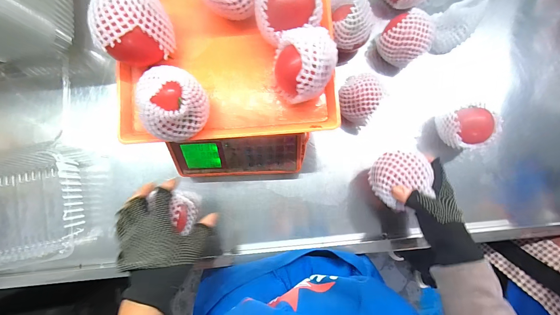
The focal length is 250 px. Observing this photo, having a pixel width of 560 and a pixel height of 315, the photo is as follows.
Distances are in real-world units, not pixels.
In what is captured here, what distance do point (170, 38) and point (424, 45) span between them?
390 mm

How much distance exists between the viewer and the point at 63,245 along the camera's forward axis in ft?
1.28

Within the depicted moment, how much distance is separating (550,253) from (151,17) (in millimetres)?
725

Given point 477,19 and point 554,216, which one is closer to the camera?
point 477,19

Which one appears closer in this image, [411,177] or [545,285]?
[411,177]

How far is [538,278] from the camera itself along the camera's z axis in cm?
44.8

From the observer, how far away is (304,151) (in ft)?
1.42

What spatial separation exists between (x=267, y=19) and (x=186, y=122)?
15.6 cm

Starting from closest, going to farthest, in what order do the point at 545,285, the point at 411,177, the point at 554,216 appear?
the point at 411,177
the point at 545,285
the point at 554,216

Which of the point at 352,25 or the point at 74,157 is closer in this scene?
the point at 352,25

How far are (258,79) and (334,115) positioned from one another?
0.12m

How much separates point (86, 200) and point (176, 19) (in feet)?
1.18

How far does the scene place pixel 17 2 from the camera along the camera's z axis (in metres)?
0.37

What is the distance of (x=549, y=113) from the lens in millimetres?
502

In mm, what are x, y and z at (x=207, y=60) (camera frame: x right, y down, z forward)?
(-102, -136, 356)

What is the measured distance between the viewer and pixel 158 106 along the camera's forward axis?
0.881 ft

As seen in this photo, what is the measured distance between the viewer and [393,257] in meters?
1.20

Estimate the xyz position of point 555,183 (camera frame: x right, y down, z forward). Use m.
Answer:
(0.594, 0.057, 0.545)

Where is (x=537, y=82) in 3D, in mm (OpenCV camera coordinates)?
(503, -145, 495)

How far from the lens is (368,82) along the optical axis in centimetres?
40.1

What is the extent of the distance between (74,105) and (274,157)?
0.39 meters

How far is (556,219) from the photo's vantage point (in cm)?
55.3

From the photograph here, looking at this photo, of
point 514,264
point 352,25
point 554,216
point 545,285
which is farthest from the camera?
point 554,216
